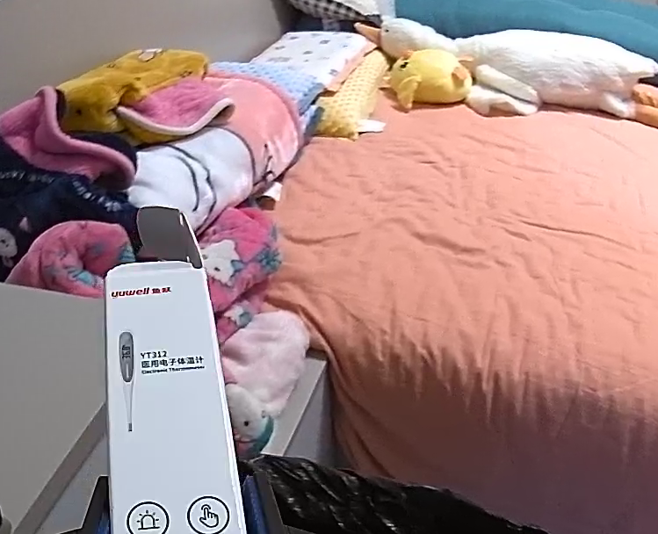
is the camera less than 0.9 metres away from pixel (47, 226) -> Yes.
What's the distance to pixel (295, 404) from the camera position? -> About 0.69 metres from the camera.
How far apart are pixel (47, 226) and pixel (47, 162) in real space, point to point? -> About 0.08 metres.
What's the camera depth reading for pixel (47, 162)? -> Around 0.56 metres.
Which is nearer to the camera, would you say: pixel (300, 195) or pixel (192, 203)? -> That would be pixel (192, 203).
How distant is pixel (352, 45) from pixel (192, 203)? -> Around 0.93 metres.
